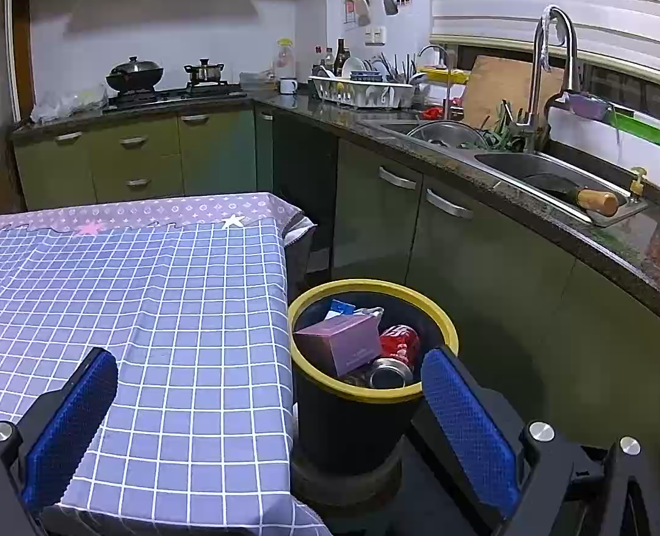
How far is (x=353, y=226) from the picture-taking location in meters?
1.148

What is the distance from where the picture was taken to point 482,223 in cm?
67.6

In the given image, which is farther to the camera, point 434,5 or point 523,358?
point 434,5

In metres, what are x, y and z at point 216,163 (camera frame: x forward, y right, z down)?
(1.820, -0.575, -0.540)

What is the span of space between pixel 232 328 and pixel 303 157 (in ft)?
3.583

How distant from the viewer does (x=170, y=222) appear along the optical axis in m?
0.604

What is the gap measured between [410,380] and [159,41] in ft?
7.468

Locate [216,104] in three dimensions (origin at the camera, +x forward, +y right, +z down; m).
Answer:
(1.671, -0.540, -0.812)

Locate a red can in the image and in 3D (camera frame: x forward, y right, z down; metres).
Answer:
(400, 339), at (0.504, 0.098, 0.097)

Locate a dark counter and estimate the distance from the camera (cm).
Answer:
[574,226], 51.3 cm

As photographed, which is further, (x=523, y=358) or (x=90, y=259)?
(x=523, y=358)

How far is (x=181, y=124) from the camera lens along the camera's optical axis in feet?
5.385

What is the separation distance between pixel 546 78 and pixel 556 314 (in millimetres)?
782

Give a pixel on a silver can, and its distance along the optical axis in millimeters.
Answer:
[388, 373], 459 millimeters

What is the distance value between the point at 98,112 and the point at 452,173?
1727mm

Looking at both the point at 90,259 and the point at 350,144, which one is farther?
the point at 350,144

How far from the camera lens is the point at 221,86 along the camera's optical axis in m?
1.831

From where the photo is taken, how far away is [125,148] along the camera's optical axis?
5.139ft

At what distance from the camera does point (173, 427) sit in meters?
0.278

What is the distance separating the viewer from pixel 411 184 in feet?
2.763

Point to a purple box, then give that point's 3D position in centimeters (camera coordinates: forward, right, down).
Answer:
(339, 343), at (43.7, 1.2, 8.8)

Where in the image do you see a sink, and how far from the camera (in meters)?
(543,180), 0.691 meters
